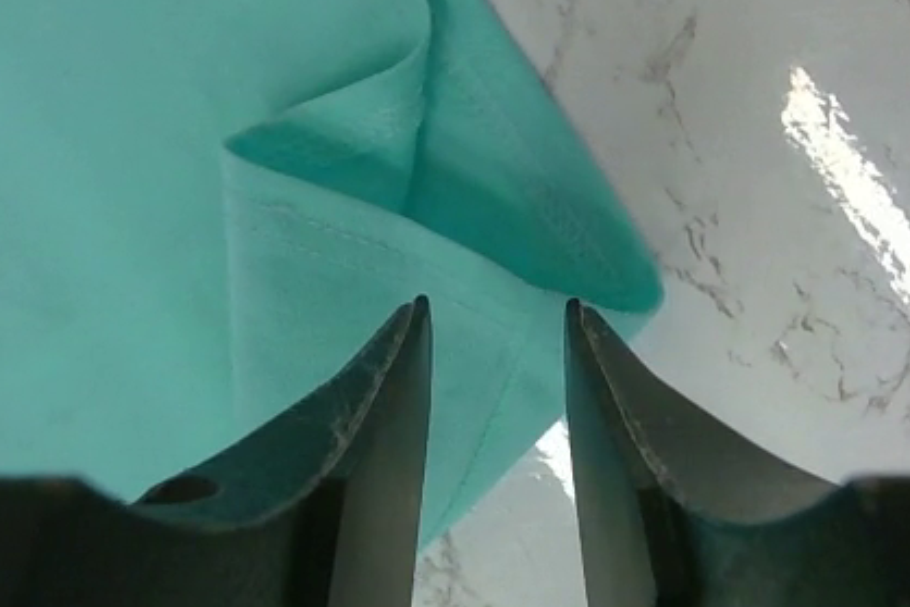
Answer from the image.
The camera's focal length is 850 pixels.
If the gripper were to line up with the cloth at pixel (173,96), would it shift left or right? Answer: I'd say left.
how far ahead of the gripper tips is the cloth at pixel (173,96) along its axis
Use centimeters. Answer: 7.3 centimeters more.
